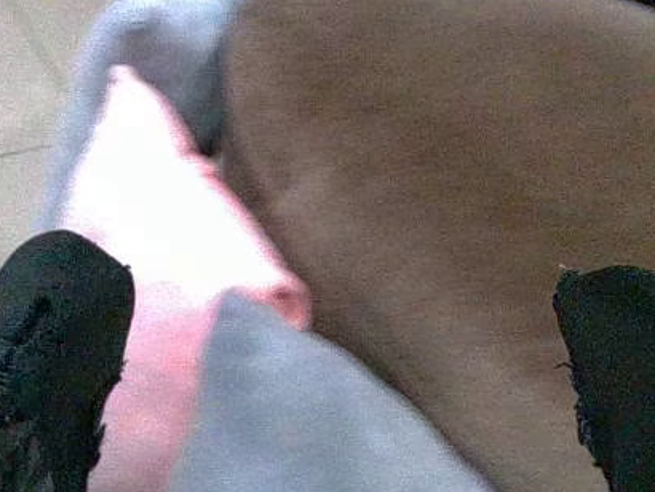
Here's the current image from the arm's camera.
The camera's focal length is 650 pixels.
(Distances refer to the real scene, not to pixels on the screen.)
[INFO] distance from the spot at (91, 460) to the spot at (325, 392): 0.217 m
[INFO] depth of the spot at (325, 392): 0.291 m
[INFO] the spot at (611, 273) ↔ the spot at (270, 424) distance: 0.214 m
